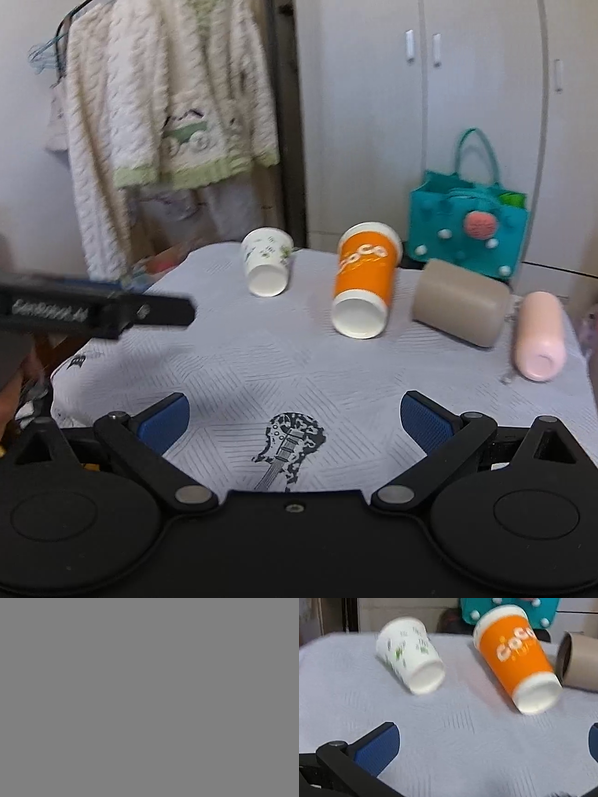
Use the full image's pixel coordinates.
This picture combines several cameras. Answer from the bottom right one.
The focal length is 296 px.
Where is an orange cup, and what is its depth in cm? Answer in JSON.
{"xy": [517, 661], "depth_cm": 35.4}
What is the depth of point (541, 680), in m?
0.333
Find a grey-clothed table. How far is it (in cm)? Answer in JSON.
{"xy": [472, 724], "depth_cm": 32.6}
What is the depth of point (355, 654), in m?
0.391
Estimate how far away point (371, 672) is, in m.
0.367
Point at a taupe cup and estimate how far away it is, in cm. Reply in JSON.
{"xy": [595, 665], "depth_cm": 39.0}
